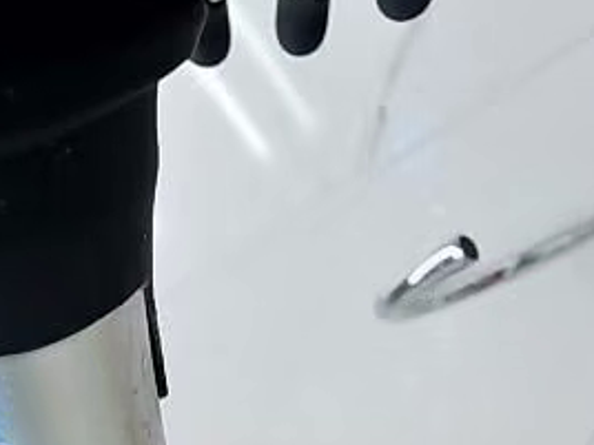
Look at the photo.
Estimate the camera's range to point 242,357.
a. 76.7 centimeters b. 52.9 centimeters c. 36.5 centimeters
a

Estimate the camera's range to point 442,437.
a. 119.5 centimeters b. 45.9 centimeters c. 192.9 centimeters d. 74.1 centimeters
d

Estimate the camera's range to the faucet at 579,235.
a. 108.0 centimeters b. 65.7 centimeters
b

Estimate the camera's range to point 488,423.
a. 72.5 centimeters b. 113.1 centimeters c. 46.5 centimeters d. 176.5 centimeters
a

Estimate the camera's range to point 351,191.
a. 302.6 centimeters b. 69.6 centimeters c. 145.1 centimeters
b

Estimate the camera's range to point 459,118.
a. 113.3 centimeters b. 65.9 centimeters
b

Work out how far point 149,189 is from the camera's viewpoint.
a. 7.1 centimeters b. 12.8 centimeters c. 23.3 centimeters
a

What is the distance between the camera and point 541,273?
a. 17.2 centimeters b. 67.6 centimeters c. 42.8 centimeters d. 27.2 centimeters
b

